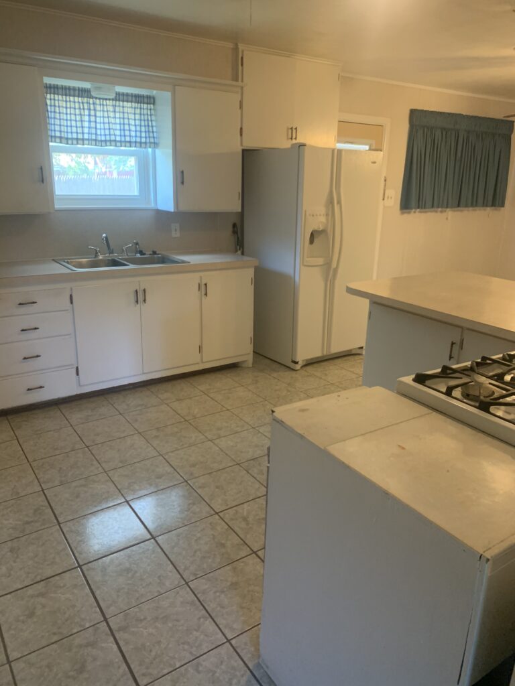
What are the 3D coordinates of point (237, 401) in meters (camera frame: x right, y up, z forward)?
(-0.14, -0.40, 3.50)

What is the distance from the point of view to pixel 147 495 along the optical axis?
2418 millimetres

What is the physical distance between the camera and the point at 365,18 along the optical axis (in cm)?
312

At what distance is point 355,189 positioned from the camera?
397cm

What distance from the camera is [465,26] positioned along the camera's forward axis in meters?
3.26

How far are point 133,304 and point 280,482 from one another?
2.40 m

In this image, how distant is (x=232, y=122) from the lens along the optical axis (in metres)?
3.83

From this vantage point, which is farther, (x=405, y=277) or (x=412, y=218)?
(x=412, y=218)

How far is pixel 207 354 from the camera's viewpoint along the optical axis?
12.7 ft

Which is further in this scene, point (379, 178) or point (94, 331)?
point (379, 178)

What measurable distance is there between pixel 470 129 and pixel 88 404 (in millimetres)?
4927

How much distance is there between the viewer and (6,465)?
265cm

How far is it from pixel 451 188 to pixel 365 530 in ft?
17.7

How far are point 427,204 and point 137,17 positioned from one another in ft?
11.3

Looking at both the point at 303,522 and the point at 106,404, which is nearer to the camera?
the point at 303,522

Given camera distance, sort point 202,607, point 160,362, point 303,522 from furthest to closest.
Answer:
point 160,362, point 202,607, point 303,522

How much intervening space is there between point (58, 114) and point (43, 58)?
1.29 ft

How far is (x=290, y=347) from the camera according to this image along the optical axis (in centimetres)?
411

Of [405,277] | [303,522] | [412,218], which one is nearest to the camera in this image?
[303,522]

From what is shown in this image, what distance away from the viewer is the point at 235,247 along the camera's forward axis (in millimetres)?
4422

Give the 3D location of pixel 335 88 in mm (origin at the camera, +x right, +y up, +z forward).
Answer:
(667, 2173, 4344)

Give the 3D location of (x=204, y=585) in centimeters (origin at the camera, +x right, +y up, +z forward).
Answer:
(-20, -90, 189)

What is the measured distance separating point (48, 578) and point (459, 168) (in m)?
5.56
